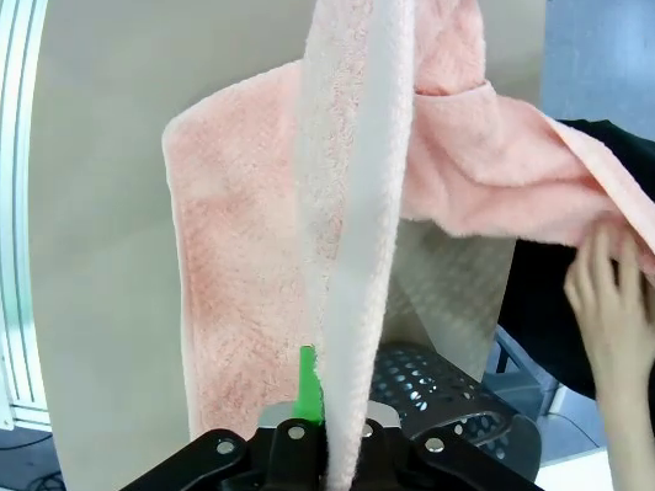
**Tell which is farther away: the surface at (40, 265) or the surface at (621, 110). Tell me briefly.**
Probably the surface at (621, 110).

**How far would I have to move to get from the surface at (42, 489) to the surface at (621, 110) in a straight line? Tell me briefly.**
About 3.028 meters apart.

**Depth estimate for the surface at (96, 407), please. Tell me briefly.**
Roughly 0.488 meters from the viewpoint.

**Say whether the surface at (489, 55) is located less than 0.34 meters from the camera that shot this. True or false?**
false

